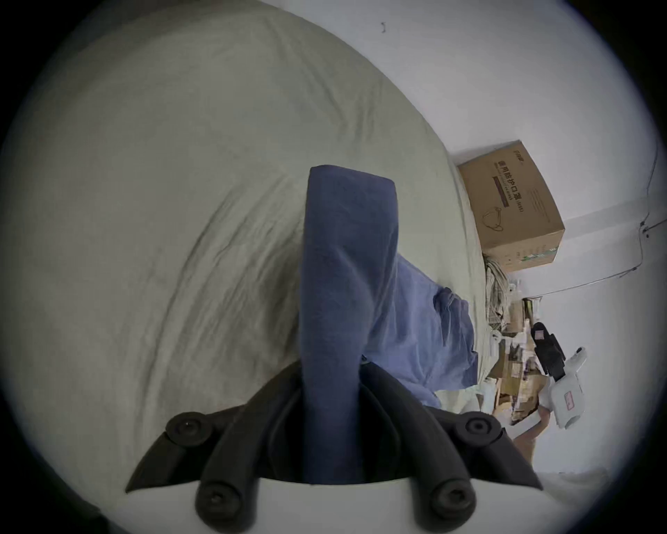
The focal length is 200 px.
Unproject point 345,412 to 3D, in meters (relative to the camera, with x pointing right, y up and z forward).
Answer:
(0.005, -0.062, 0.070)

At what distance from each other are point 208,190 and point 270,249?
0.210ft

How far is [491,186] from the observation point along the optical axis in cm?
80.4

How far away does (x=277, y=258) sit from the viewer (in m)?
0.142

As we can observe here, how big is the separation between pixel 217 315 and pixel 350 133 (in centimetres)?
28.0

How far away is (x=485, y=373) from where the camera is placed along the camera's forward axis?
0.612 m

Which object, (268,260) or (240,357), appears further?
(268,260)

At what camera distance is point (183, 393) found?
3.15 inches

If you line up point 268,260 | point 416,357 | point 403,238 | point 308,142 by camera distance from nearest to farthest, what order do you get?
1. point 268,260
2. point 308,142
3. point 416,357
4. point 403,238

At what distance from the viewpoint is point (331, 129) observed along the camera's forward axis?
218mm

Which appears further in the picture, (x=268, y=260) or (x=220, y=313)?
(x=268, y=260)

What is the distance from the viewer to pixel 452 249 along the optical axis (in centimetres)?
42.7

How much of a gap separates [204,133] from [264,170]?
65 millimetres

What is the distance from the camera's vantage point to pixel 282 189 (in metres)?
0.156

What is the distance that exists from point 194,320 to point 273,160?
5.64 inches

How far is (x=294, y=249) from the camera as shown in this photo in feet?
0.501

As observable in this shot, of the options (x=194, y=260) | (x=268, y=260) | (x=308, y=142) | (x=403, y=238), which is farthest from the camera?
(x=403, y=238)

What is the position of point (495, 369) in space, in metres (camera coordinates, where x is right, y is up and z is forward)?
(1.128, -0.707, 0.951)

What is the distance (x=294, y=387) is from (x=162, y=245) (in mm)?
111

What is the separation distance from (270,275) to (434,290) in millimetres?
260

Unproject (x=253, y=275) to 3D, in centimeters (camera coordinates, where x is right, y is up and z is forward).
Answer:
(-5.5, -0.5, 12.8)

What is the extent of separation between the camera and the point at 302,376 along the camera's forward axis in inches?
3.14
